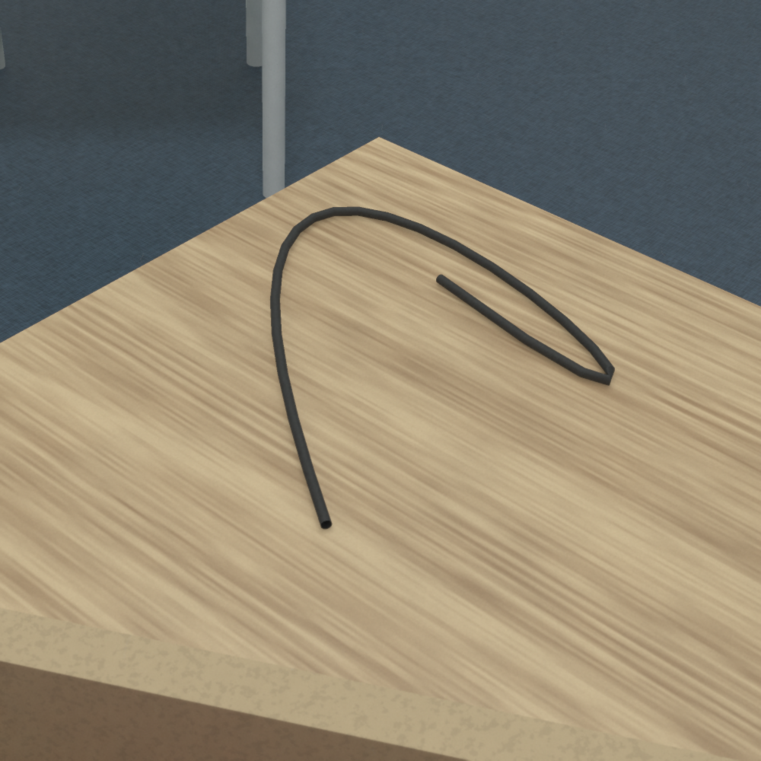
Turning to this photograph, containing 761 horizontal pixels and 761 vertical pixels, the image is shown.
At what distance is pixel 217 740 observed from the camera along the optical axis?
262 mm

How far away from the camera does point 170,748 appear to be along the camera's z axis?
0.27 metres

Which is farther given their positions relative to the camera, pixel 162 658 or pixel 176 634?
pixel 176 634

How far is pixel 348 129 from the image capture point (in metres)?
1.94

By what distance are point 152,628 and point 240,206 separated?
143.0 centimetres

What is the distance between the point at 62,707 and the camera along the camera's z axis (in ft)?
0.87

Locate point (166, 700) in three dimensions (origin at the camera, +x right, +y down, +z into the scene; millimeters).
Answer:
(-40, 59, 258)

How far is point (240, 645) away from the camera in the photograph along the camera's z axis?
364 millimetres

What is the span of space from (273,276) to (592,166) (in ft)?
4.77

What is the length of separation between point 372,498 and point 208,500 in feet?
0.16

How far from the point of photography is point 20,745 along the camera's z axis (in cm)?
27.7

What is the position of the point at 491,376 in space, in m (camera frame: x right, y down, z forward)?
(0.036, -0.001, 0.459)

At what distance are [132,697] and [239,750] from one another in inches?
0.88

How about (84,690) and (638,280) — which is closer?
(84,690)

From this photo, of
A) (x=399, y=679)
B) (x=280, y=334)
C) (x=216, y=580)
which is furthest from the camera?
(x=280, y=334)

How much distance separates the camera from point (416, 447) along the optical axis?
1.407 feet

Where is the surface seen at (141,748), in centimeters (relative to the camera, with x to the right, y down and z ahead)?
(-4.6, 7.1, 26.9)

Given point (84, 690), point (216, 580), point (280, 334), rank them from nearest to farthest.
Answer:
point (84, 690) → point (216, 580) → point (280, 334)

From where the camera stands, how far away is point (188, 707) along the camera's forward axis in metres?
0.26

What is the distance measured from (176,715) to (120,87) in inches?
72.43

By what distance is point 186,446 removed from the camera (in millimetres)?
424
